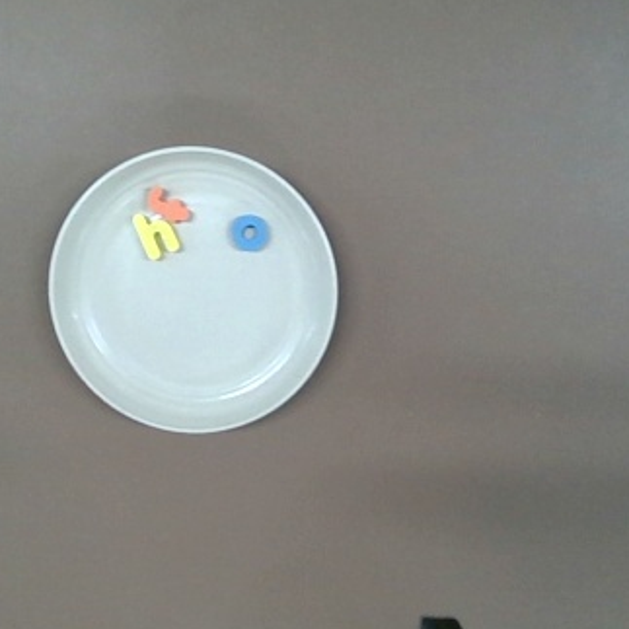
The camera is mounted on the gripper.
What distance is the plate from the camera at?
54.7 cm

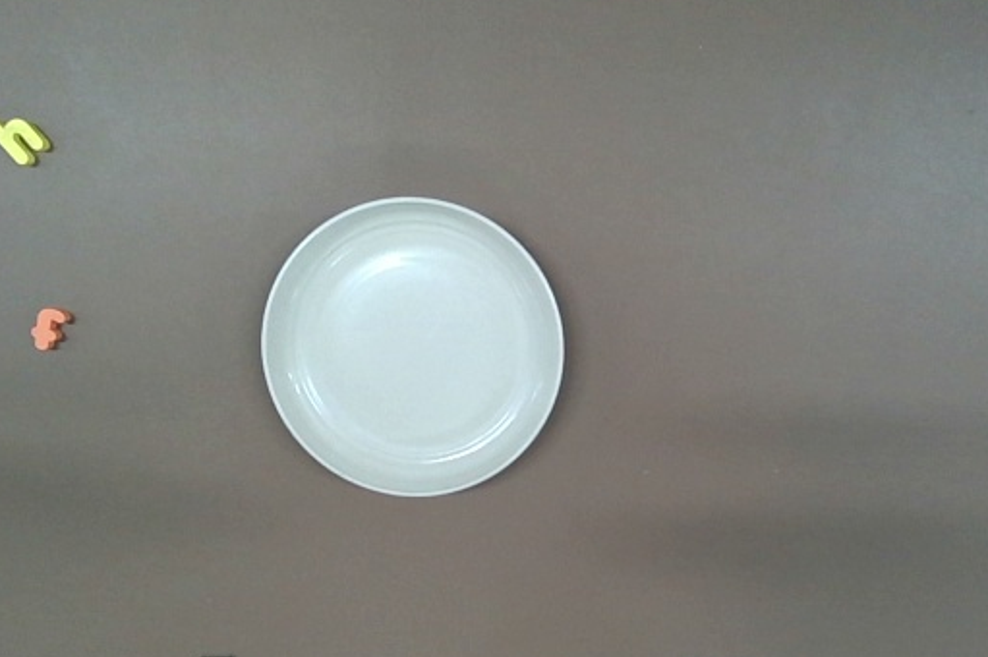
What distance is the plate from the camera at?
51.1 cm

